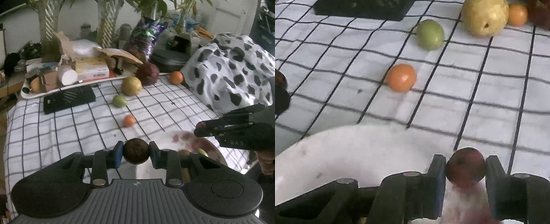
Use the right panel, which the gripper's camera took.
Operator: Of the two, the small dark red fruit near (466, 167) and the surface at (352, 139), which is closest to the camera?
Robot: The closer one is the small dark red fruit near (466, 167).
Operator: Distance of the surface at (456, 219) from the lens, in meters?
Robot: About 0.199 m from the camera.
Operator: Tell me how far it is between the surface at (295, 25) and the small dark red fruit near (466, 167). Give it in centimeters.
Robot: Best guess: 36.0 cm.
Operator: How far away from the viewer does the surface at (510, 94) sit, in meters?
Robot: I'd estimate 0.273 m.
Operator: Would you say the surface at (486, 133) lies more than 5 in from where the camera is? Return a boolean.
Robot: True
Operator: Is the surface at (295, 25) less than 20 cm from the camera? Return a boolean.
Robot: False
